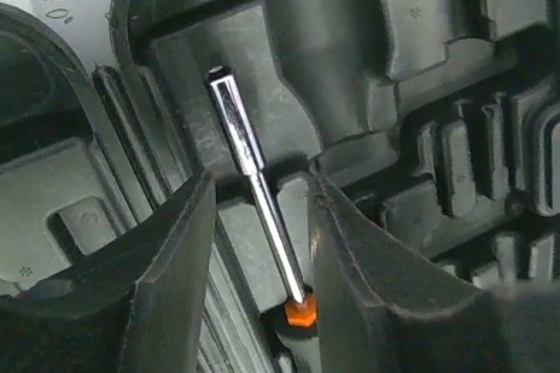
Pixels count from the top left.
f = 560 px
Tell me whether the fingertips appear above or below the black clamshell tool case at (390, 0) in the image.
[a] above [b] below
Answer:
b
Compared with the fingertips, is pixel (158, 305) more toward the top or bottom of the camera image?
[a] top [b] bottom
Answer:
b
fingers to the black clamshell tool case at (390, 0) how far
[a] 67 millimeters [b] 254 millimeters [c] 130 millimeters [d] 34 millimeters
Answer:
a
